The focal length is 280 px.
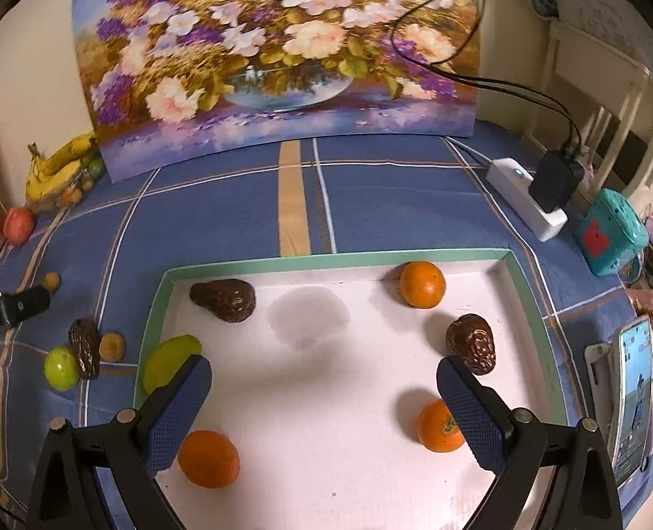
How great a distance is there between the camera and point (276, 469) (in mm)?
137

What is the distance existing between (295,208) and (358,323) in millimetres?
128

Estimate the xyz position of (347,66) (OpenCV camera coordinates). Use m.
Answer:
(0.028, -0.259, 0.292)

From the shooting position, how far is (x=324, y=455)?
0.143m

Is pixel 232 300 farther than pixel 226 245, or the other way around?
pixel 226 245

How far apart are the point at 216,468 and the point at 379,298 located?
16.5cm

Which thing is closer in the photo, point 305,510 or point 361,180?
point 305,510

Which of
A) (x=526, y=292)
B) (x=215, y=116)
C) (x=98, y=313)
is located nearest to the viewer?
(x=526, y=292)

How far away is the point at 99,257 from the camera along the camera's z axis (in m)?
0.246

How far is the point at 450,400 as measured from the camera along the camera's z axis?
3.43 inches

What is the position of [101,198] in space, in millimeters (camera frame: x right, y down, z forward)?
(-352, -111, 319)

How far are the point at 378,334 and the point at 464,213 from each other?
0.548 feet

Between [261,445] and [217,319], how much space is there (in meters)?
0.101

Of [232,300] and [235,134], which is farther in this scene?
[235,134]

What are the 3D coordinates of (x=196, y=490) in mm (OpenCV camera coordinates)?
(-88, 151, 124)

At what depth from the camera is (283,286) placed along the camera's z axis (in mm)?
216

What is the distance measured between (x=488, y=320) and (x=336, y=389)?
13.2 centimetres

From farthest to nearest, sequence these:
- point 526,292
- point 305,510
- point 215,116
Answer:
point 215,116 → point 526,292 → point 305,510

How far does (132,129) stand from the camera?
296mm

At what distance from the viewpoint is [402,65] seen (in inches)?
11.49

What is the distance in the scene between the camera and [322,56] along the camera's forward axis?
0.280 m

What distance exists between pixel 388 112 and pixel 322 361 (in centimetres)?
33.4

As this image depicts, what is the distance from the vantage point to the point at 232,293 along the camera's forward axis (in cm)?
18.6
